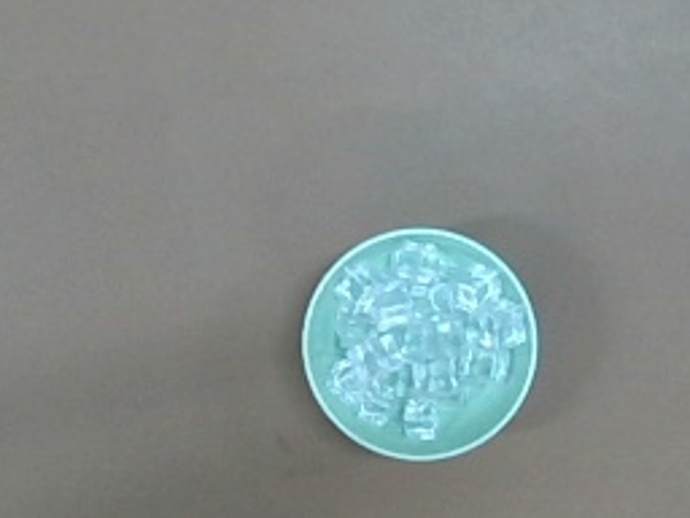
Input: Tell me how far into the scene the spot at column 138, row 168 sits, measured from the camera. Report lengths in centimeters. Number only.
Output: 65.6
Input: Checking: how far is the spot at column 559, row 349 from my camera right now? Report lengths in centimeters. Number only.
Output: 63.9
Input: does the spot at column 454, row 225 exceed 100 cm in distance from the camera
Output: No
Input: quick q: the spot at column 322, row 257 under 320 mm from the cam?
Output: No
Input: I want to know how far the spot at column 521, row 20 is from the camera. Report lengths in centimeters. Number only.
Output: 62.1
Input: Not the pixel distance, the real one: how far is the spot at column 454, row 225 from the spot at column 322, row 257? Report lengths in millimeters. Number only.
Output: 84
